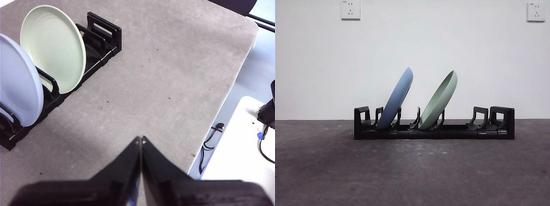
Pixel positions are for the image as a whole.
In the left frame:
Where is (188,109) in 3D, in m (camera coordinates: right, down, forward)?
(0.124, 0.016, 0.514)

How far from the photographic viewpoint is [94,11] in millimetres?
693

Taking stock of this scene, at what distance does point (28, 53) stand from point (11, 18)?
0.26m

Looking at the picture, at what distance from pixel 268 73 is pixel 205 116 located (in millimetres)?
1486

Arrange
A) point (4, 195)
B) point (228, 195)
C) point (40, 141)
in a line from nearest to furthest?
1. point (228, 195)
2. point (4, 195)
3. point (40, 141)

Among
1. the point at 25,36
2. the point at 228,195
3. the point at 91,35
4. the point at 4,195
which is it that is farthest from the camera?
the point at 91,35

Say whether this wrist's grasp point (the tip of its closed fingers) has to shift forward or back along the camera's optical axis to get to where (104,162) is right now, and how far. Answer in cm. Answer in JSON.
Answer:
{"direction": "forward", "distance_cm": 28.7}

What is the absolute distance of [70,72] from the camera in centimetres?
47.3

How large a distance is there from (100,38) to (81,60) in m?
0.11

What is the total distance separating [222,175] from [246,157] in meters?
0.08

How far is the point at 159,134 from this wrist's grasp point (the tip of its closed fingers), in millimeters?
343

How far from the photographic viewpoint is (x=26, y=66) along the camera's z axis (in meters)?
0.37

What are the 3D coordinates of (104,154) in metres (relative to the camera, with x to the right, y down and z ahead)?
(-0.080, 0.112, 0.428)

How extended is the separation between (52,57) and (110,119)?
0.21m

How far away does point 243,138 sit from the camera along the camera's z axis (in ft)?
1.58

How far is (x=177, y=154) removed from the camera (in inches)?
17.61

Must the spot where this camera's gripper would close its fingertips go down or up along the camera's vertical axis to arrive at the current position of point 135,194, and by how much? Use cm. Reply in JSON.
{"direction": "down", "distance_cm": 2.2}

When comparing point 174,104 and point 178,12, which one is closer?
point 174,104

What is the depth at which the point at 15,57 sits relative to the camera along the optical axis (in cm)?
37.9

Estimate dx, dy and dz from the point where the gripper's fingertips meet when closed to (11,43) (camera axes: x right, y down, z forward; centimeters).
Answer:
(-22.7, -13.2, 21.1)

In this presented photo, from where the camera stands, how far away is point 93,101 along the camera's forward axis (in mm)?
500

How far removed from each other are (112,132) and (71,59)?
201 millimetres

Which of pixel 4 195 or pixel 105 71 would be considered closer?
pixel 4 195

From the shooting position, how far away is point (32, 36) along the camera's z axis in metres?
0.48

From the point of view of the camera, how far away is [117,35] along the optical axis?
0.55 meters

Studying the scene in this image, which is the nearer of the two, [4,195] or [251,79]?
[4,195]

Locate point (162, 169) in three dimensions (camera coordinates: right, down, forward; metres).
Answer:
(0.010, 0.029, 0.087)
